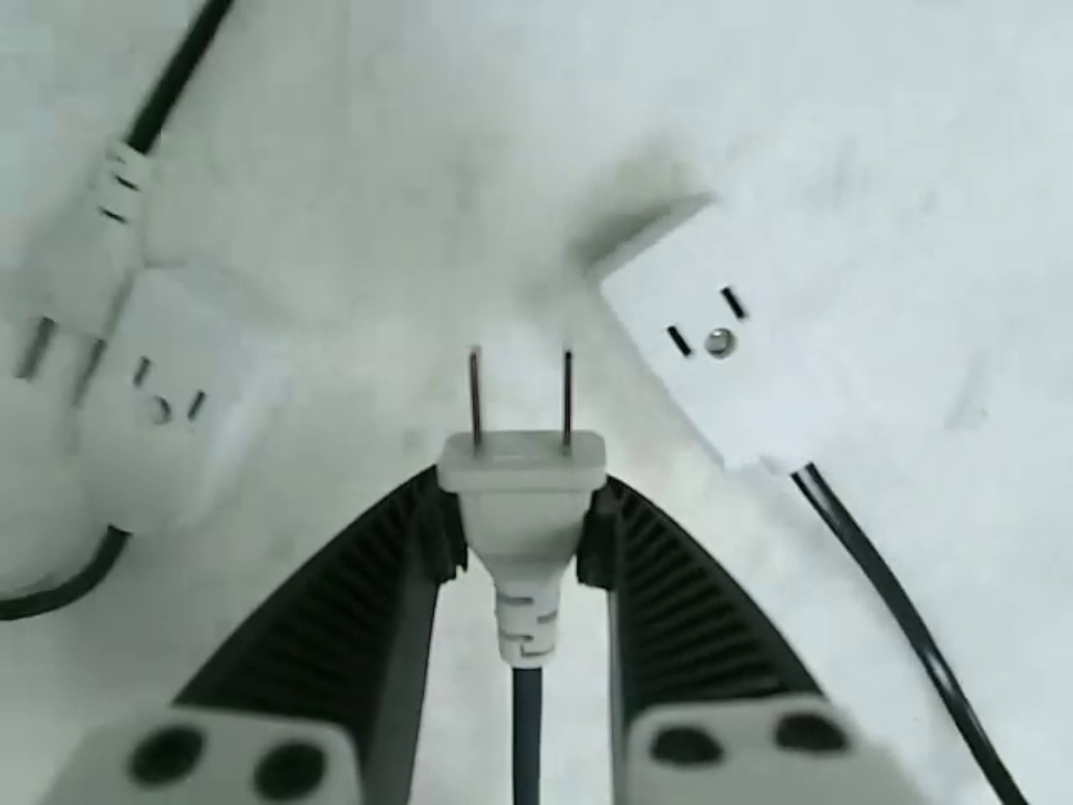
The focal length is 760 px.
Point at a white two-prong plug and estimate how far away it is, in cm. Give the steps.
Location: (522, 475)
Endpoints: (438, 479), (582, 522)
Size in pixels = sqrt((582 - 438)**2 + (522 - 479)**2) = 150 px
Actual size ~ 2.5 cm
Depth = focal length * actual size / size in pixels = 760 * 2.5 / 150 = 12.7 cm
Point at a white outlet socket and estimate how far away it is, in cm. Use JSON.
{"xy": [755, 359], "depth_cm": 16.2}
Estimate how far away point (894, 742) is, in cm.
18.3
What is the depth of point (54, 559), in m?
0.179
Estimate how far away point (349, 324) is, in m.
0.164
